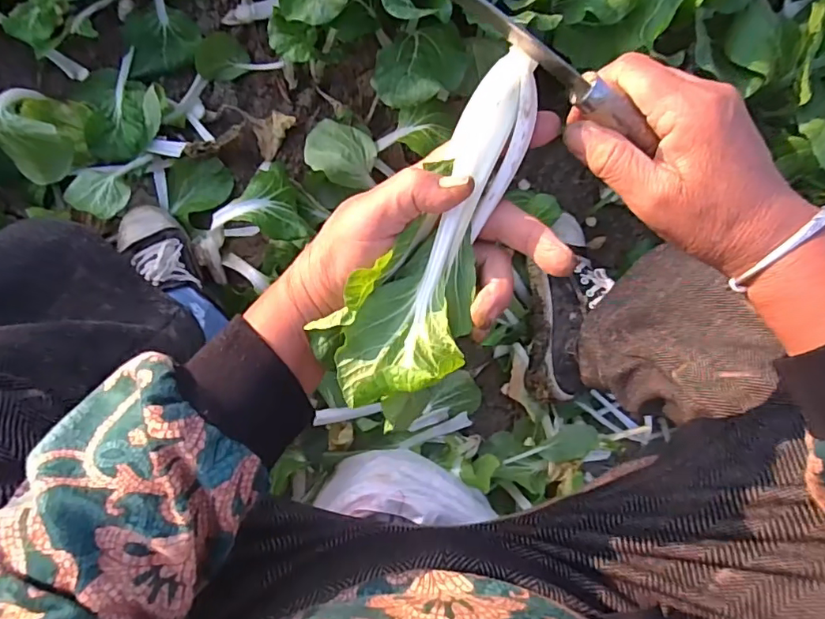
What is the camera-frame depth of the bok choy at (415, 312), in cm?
26.3
